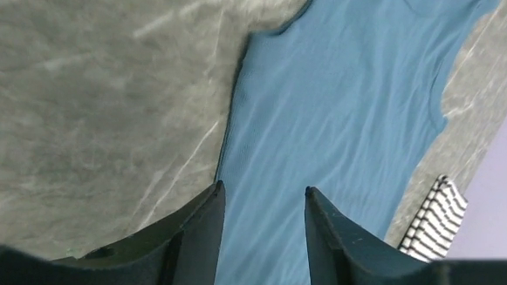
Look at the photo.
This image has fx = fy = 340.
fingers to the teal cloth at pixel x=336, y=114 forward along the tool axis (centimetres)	15
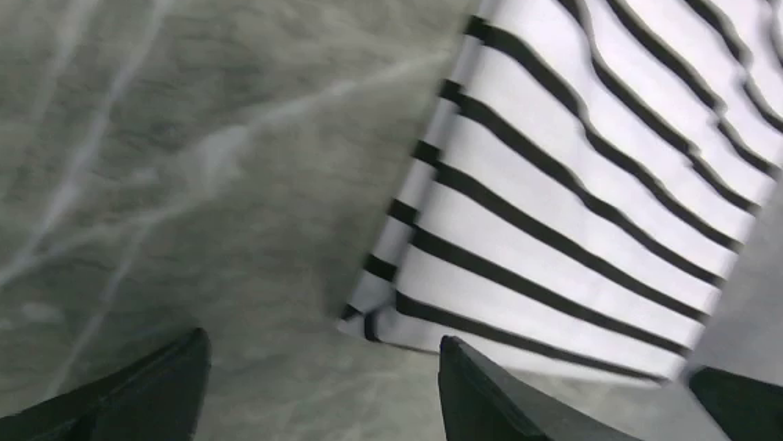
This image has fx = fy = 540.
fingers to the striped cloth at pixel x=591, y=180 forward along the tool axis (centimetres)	7
